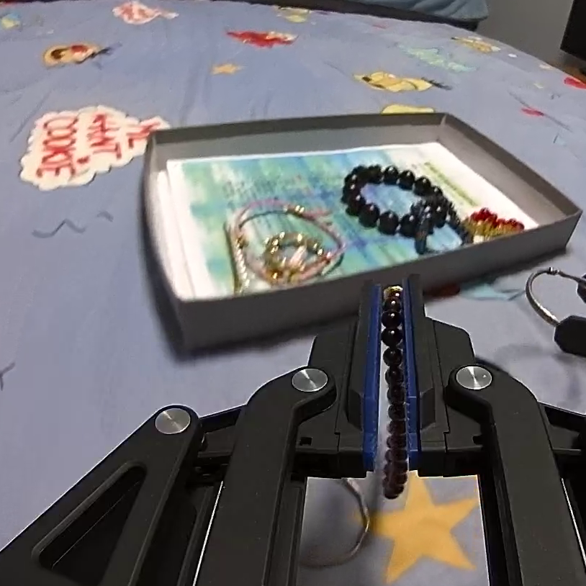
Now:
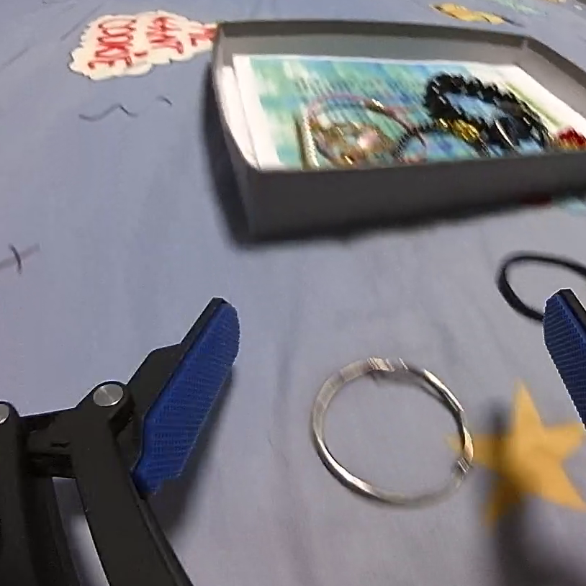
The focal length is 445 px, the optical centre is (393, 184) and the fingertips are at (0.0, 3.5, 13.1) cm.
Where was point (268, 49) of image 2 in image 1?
[197, 153]
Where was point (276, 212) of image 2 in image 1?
[205, 330]
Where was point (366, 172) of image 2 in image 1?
[284, 291]
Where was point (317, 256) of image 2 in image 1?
[243, 364]
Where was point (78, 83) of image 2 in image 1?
[29, 194]
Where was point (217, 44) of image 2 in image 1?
[150, 153]
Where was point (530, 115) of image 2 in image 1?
[444, 201]
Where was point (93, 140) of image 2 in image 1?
[46, 259]
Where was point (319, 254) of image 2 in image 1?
[244, 362]
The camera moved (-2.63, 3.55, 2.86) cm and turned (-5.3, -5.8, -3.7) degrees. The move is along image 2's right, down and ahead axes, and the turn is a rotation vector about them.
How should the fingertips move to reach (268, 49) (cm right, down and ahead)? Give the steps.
In image 1: (197, 153)
Lens distortion: too large to triangulate
Depth ≈ 31.7 cm
Right of the camera ≈ -9.5 cm
Down from the camera ≈ -10.3 cm
From the fingertips = (right, down, depth) - fingertips = (-9.5, -10.3, 31.7) - (0.0, 3.5, 13.1) = (-9.5, -13.8, 18.6) cm
Would closing now pinch that exact spot? no
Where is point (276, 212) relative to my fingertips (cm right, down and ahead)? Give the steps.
In image 1: (205, 330)
Lens distortion: too large to triangulate
Depth ≈ 17.4 cm
Right of the camera = (x - centre x) × depth / focal length = (276 - 393) × 17.4 / 445 = -4.6 cm
Down from the camera = (y - centre y) × depth / focal length = (212 - 184) × 17.4 / 445 = 1.1 cm
From the fingertips = (right, down, depth) - fingertips = (-4.6, 1.1, 17.4) - (0.0, 3.5, 13.1) = (-4.6, -2.4, 4.3) cm
Would closing now pinch that exact spot? no
